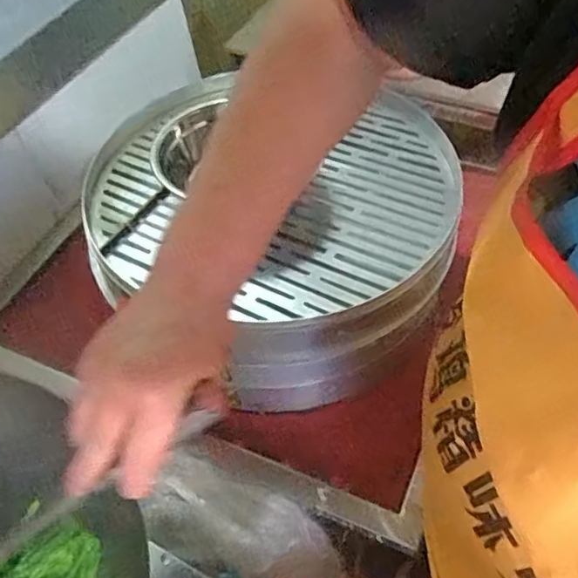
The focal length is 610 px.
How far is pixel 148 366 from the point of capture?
13.93 inches

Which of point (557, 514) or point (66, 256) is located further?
point (66, 256)

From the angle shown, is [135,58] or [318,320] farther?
[135,58]

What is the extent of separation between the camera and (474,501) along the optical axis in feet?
1.17

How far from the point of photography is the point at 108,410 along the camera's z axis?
352 mm

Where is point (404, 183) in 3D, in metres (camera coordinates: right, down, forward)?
(0.140, -0.128, 0.738)

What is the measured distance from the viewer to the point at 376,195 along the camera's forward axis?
0.72 metres

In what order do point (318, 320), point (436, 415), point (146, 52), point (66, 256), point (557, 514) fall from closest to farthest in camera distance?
point (557, 514) → point (436, 415) → point (318, 320) → point (66, 256) → point (146, 52)

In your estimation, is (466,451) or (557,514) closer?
(557,514)

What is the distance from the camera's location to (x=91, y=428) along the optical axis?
0.36m

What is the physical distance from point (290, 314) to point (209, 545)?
253mm

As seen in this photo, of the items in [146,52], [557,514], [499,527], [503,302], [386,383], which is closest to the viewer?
[557,514]

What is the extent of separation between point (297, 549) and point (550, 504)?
465mm

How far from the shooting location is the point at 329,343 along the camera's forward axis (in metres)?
0.61

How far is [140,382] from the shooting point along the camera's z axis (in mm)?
350

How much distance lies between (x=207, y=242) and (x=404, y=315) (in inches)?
12.56

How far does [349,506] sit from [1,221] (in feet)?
1.87

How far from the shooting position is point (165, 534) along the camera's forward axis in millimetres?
618

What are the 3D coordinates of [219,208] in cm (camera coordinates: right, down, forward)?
(-4.3, -5.0, 37.9)

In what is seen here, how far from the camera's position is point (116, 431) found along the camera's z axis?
0.35 meters

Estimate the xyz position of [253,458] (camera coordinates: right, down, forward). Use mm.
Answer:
(-39, 183, 656)

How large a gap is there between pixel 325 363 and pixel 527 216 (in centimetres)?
40.5

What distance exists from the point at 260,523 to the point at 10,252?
19.51 inches
